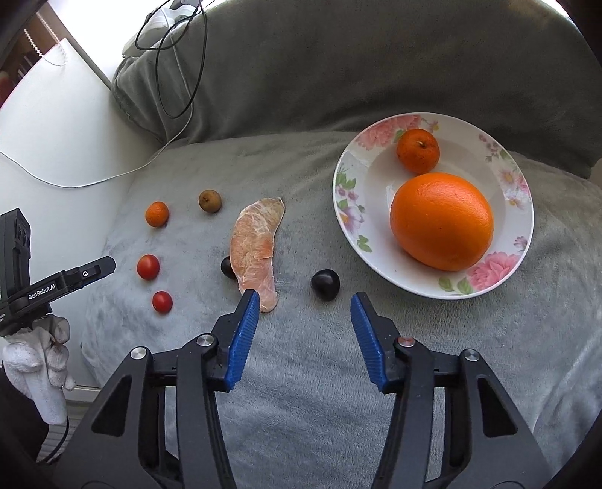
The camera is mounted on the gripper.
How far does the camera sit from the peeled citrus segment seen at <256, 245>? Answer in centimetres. 19.6cm
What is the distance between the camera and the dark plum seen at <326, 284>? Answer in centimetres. 16.8cm
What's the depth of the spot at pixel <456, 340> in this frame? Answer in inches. 5.2in
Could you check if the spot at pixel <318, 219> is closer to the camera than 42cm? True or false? True
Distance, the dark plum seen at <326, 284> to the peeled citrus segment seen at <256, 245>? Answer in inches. 2.7in
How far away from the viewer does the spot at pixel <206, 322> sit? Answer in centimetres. 20.4cm
